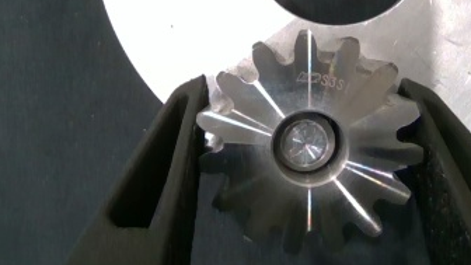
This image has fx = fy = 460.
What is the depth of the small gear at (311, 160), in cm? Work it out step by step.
Real size: about 4.4 cm
Endpoints: (302, 33), (316, 230)
Apparent size = sqrt((316 - 302)^2 + (230 - 33)^2) = 197 px
Depth = focal length * real size / apparent size = 460 * 4.4 / 197 = 10.3 cm
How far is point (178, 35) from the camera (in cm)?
13.1
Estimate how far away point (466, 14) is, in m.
0.126
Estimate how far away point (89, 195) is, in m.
0.147
